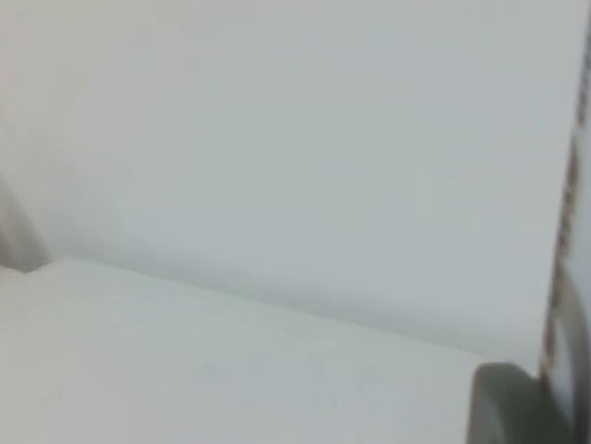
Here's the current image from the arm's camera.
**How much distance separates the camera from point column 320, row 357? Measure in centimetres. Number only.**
68.3

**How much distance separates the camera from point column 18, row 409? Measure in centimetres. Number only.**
67.8

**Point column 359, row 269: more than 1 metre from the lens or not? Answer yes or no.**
no

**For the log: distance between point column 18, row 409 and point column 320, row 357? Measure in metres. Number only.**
0.241

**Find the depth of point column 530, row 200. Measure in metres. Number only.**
0.577

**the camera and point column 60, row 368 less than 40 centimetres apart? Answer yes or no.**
no

